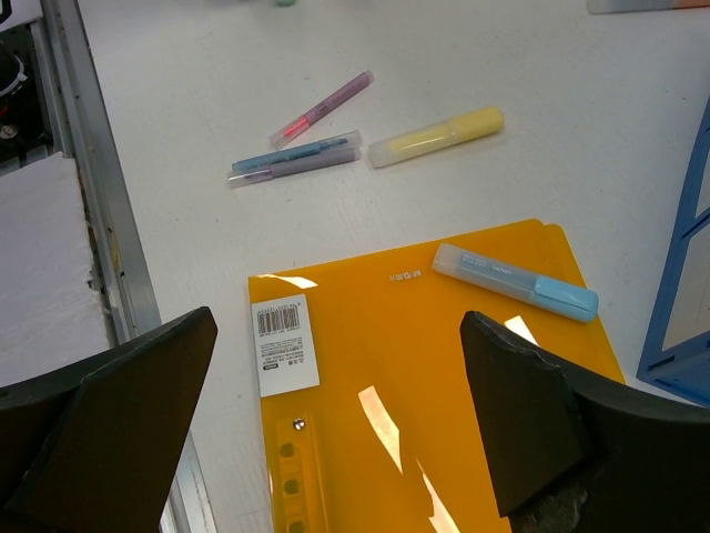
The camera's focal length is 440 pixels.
If a person has spotted the pink pen seen at (322,109), is looking leftward in the picture the right advice for finding the blue highlighter seen at (516,283)? no
Looking from the camera, where would a wedge on the pink pen seen at (322,109) stop it from drifting sideways into the yellow highlighter seen at (438,136), left or right? right
Which of the yellow highlighter seen at (438,136) or the bluish pen seen at (277,158) would come nearer the other if slid leftward in the camera's view? the yellow highlighter
From the camera's view, which way should the blue highlighter seen at (516,283) be slid if it is meant to get closer to the bluish pen seen at (277,158) sideways: left or right? left
